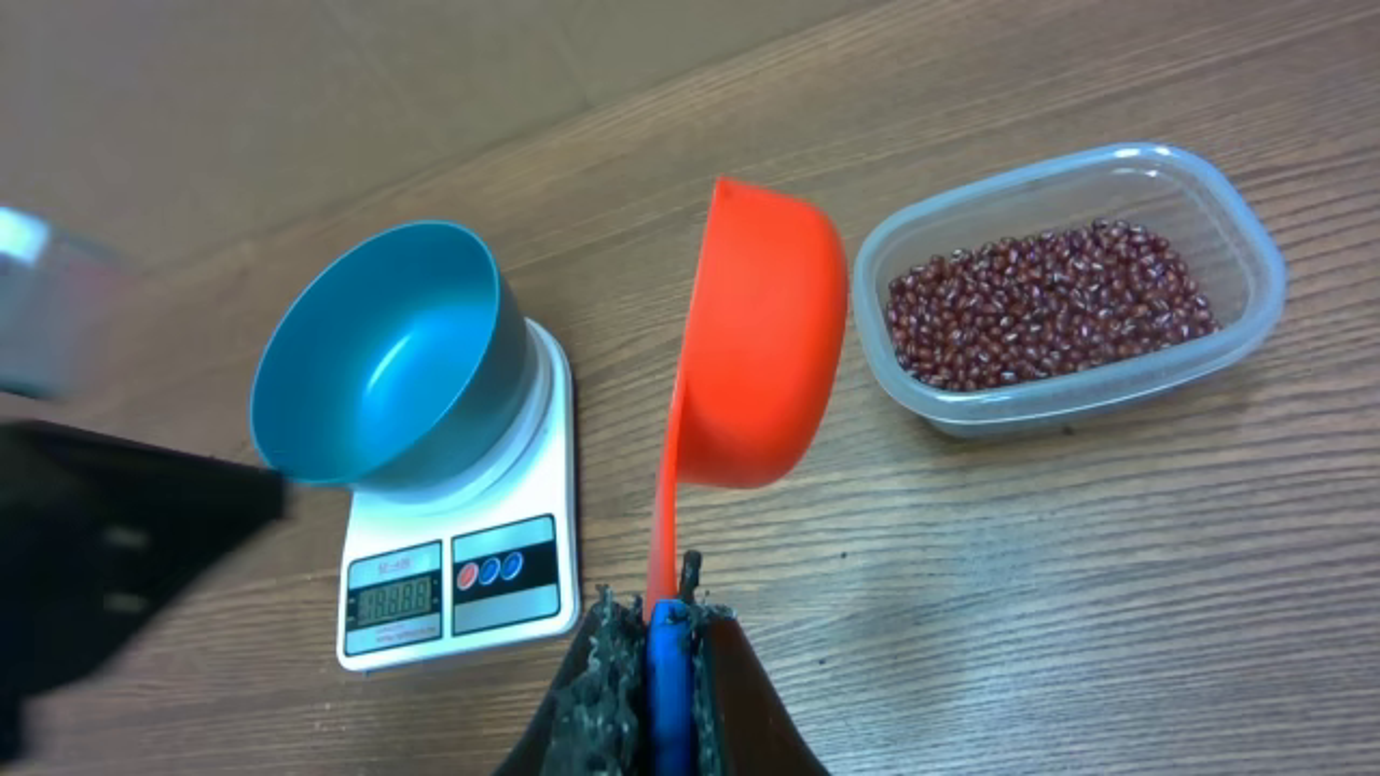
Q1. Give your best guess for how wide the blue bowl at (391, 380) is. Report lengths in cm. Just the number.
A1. 17

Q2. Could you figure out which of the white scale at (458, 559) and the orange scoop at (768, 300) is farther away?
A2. white scale

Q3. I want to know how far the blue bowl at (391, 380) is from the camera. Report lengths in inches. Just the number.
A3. 18

